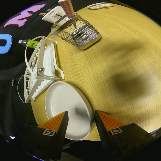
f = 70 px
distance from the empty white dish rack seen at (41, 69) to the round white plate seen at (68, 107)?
0.140 meters
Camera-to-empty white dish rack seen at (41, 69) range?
0.167 meters
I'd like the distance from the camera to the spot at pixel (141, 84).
0.090 meters
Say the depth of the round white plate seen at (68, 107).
0.197 meters
